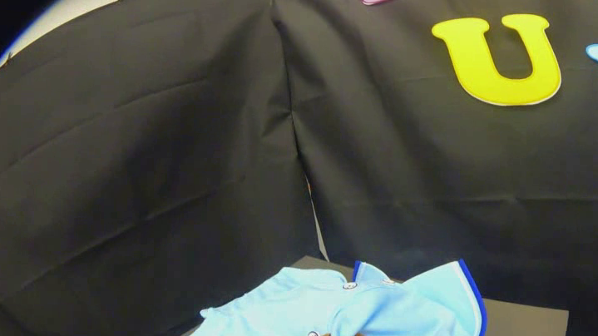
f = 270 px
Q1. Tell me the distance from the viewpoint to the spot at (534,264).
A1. approximately 47.8 centimeters

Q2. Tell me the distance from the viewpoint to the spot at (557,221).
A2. approximately 43.2 centimeters

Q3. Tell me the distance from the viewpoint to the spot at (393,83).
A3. approximately 68.8 centimeters

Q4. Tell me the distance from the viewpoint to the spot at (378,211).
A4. approximately 76.8 centimeters

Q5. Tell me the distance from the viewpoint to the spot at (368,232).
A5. approximately 79.6 centimeters

